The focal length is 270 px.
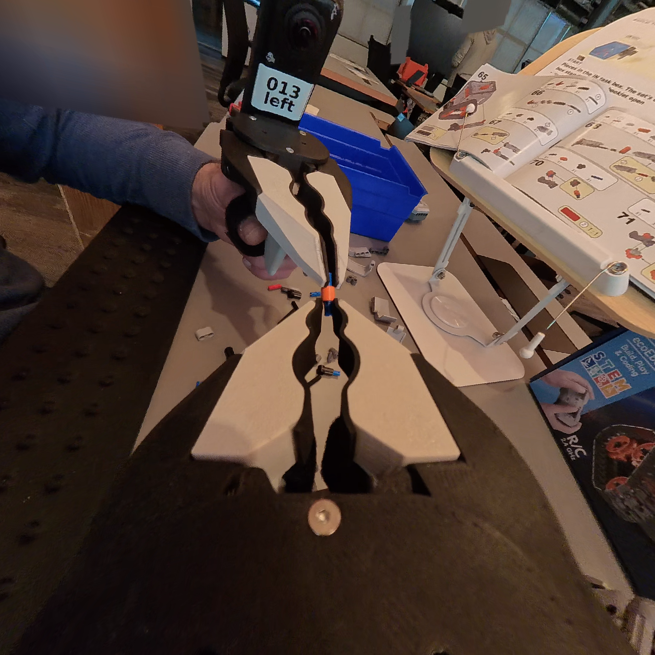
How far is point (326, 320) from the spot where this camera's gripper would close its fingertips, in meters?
0.178

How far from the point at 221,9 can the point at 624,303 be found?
6321mm

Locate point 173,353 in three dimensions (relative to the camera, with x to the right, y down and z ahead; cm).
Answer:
(-13.8, 2.3, 24.5)

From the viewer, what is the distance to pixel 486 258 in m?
0.605

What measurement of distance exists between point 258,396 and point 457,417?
5.4 cm

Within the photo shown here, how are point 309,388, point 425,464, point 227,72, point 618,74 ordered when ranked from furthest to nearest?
point 227,72, point 618,74, point 309,388, point 425,464

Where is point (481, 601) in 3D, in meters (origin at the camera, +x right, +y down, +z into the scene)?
(0.023, 0.040, 0.040)

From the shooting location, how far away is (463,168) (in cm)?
30.3

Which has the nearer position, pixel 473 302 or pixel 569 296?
pixel 473 302

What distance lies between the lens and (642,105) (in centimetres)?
26.3

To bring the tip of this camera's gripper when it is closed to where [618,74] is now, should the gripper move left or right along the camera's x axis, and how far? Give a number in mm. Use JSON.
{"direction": "right", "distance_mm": 298}

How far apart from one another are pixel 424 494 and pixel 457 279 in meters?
0.499

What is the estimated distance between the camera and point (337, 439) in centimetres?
24.1

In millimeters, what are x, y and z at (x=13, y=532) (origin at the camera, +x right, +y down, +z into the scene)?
(-158, 103, 138)

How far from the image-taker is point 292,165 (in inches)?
7.85

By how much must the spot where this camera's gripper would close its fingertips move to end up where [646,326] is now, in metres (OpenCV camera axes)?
(0.244, 0.014, 0.059)

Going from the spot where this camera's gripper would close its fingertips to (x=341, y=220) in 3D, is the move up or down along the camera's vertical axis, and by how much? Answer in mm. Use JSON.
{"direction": "up", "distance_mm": 53}

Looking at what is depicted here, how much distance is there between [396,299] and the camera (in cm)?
40.0

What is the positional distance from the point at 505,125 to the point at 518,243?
2.681m

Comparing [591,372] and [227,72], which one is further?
[227,72]

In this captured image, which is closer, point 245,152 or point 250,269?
point 245,152

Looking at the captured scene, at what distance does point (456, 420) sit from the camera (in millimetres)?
72

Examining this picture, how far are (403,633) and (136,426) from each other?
0.216 meters

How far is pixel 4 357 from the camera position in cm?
18.4

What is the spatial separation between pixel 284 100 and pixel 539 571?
0.881 ft

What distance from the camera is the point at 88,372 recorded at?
195 mm

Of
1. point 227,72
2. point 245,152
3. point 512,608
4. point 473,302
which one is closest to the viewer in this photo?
point 512,608
